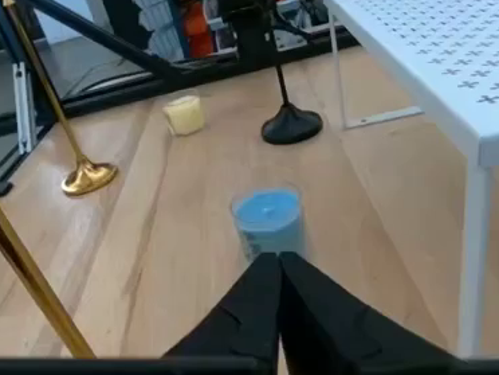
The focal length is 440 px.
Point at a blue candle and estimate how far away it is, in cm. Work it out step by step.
Location: (268, 218)
Edges: (238, 228), (300, 220)
Size in pixels = sqrt((300 - 238)**2 + (228 - 220)**2) = 63 px
True size ~ 4.3 cm
Distance from the camera = focal length * true size / size in pixels = 440 * 4.3 / 63 = 30.0 cm
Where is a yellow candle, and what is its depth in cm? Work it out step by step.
Location: (183, 110)
Edges: (179, 99), (190, 132)
Size in pixels = sqrt((190 - 179)**2 + (132 - 99)**2) = 35 px
True size ~ 4.3 cm
Distance from the camera = focal length * true size / size in pixels = 440 * 4.3 / 35 = 54.1 cm
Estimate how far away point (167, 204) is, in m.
0.421
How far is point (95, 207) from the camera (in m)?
0.452
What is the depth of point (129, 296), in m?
0.323
